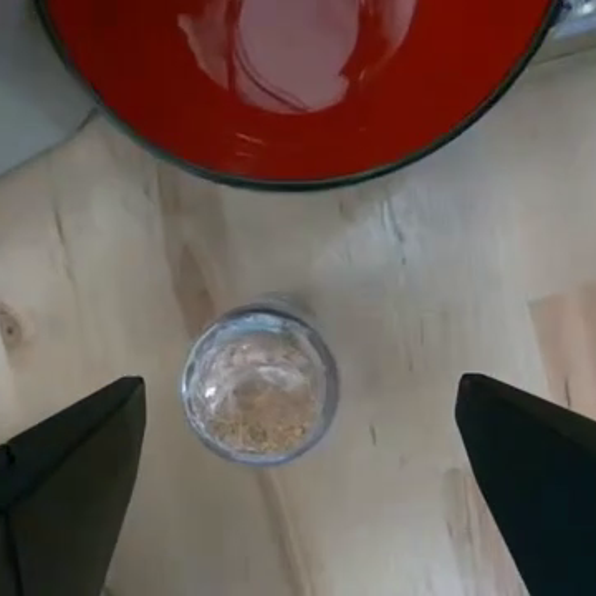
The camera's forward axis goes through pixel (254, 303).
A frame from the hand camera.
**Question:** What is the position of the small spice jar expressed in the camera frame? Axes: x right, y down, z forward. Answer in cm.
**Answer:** (0.1, 1.8, 12.1)

